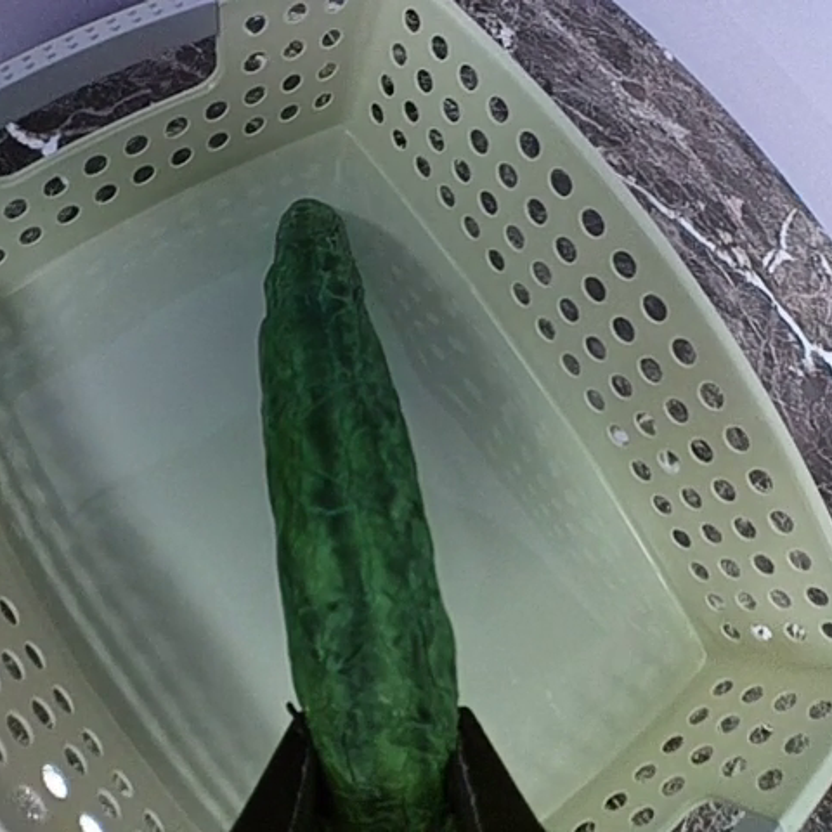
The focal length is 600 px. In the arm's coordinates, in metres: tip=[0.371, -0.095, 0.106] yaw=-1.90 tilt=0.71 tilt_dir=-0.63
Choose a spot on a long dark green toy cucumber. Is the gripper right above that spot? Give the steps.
Long dark green toy cucumber: at (380, 753)
Spot straight below the gripper: (385, 733)
Offset right in the image ≈ -0.005 m
Offset up in the image ≈ 0.002 m
Image right, in the arm's axes = (cos(yaw), sin(yaw)) = (cos(-1.90), sin(-1.90)) = (-0.323, -0.946)
Image up, in the arm's axes = (-sin(yaw), cos(yaw)) = (0.946, -0.323)
Move = offset right × image right + offset up × image up = -0.005 × (-0.323, -0.946) + 0.002 × (0.946, -0.323) = (0.004, 0.004) m
Goal = tip + move = (0.371, -0.095) + (0.004, 0.004) = (0.375, -0.091) m
Distance to move = √(0.004² + 0.004²) = 0.006 m
Lined up (within 0.02 m)? 0.006 < 0.02, so yes
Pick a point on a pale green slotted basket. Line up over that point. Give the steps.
Pale green slotted basket: at (52, 541)
Spot straight below the gripper: (385, 733)
Offset right in the image ≈ -0.086 m
Offset up in the image ≈ 0.035 m
Image right, in the arm's axes = (cos(yaw), sin(yaw)) = (cos(-1.90), sin(-1.90)) = (-0.323, -0.946)
Image up, in the arm's axes = (-sin(yaw), cos(yaw)) = (0.946, -0.323)
Move = offset right × image right + offset up × image up = -0.086 × (-0.323, -0.946) + 0.035 × (0.946, -0.323) = (0.061, 0.070) m
Goal = tip + move = (0.371, -0.095) + (0.061, 0.070) = (0.432, -0.025) m
Distance to move = √(0.061² + 0.070²) = 0.093 m
Lined up before moving (within 0.02 m)? 0.093 ≥ 0.02, so no
